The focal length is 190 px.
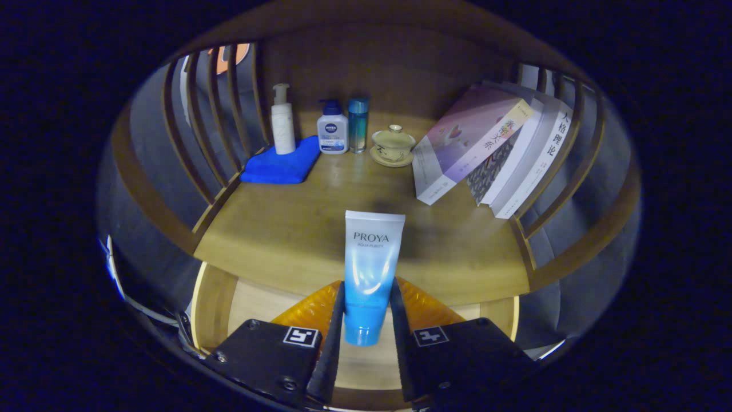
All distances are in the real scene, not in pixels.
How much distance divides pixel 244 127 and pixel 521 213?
55.8 cm

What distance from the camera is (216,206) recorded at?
0.811 feet

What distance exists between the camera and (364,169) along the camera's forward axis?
0.351m

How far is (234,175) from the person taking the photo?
29.2 cm

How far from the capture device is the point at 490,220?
0.280m

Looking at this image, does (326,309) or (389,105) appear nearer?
(326,309)

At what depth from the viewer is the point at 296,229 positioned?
9.91 inches

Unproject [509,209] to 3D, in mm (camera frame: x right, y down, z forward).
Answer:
(244, -9, 263)

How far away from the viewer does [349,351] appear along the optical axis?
0.235 m

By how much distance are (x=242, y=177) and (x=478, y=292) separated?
457mm

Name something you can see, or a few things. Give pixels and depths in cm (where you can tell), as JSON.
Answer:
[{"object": "open drawer", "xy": [215, 298]}, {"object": "wooden back panel", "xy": [400, 63]}, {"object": "countertop", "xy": [274, 234], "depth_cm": 24.2}]

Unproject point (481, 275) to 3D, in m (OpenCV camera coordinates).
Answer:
(0.153, 0.098, 0.213)

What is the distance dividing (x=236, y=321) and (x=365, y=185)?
1.317 feet

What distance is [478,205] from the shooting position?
302 mm

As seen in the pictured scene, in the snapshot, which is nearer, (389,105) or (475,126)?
(475,126)

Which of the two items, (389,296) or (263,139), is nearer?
(389,296)

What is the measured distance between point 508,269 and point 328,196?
12.51 inches

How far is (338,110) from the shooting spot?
0.980 ft
